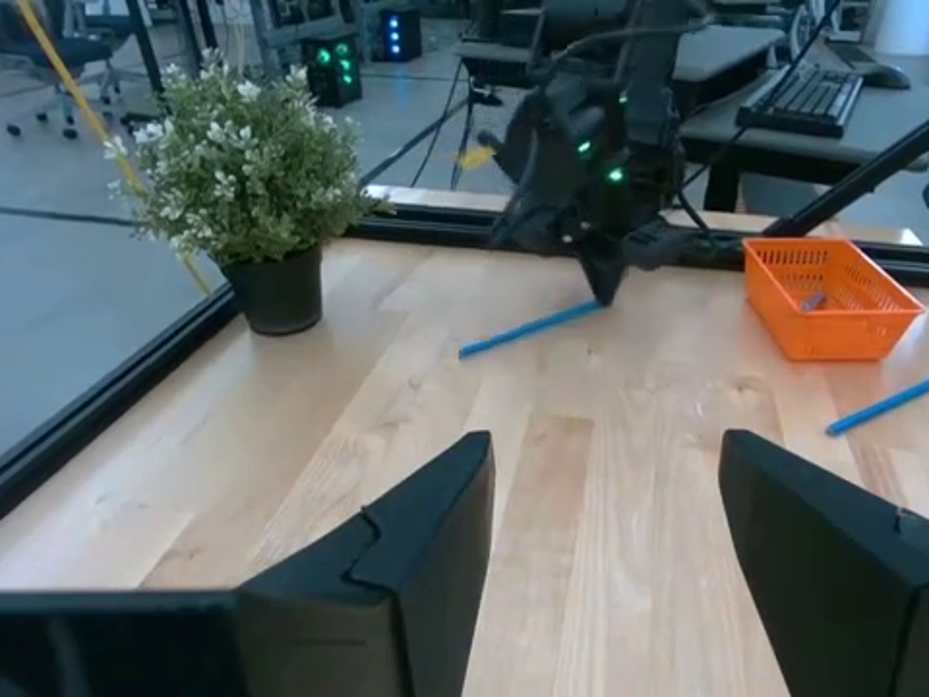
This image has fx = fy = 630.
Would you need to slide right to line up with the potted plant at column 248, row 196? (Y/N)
N
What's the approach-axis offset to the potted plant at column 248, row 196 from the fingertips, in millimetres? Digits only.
365
